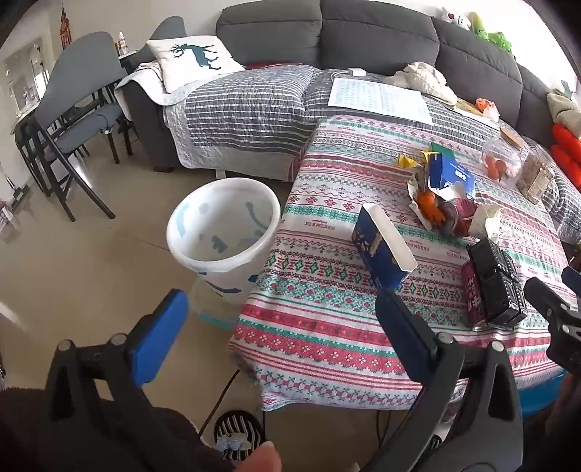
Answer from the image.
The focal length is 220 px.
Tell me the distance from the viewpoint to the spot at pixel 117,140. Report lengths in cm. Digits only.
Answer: 143.1
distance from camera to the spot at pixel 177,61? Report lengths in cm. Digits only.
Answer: 62.7
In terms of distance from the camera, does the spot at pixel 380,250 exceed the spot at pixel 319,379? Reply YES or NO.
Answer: YES
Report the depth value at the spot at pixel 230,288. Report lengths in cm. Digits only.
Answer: 35.5
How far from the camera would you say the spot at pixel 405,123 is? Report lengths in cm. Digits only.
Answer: 47.9
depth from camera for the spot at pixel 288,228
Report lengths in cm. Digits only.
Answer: 30.6
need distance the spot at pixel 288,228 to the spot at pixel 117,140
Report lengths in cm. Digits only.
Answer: 196.3
